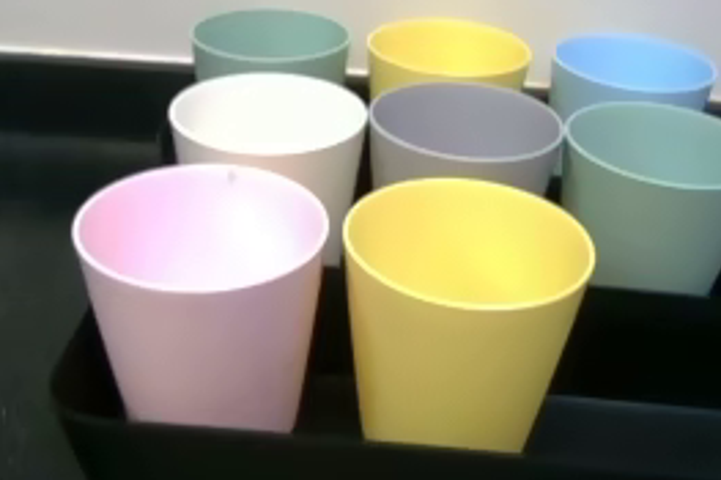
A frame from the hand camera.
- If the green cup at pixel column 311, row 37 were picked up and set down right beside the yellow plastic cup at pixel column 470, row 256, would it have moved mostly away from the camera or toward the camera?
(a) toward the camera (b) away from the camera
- a
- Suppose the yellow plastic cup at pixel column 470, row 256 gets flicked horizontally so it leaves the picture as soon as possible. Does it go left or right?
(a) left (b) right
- b
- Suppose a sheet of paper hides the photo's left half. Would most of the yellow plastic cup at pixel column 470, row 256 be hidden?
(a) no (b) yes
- a
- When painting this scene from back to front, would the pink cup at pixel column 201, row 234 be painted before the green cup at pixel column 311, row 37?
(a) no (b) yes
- a
